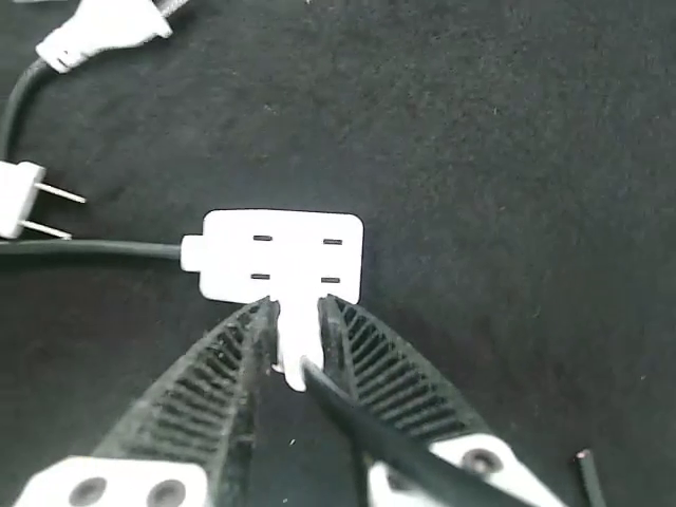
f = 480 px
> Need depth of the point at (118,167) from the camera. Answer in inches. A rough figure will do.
It's about 6 inches away.
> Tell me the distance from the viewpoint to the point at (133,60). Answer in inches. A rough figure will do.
I'd estimate 6 inches.
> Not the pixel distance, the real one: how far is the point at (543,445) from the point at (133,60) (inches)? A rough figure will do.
8 inches
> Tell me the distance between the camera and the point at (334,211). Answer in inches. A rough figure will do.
It's about 7 inches away.
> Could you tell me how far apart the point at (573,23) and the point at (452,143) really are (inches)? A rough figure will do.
Estimated: 3 inches.
